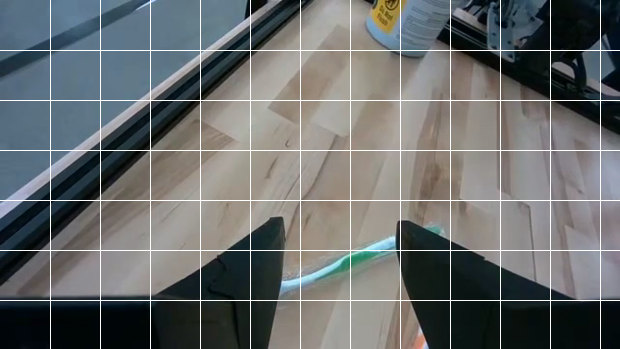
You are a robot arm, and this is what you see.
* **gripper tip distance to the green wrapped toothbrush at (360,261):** 5.9 inches.
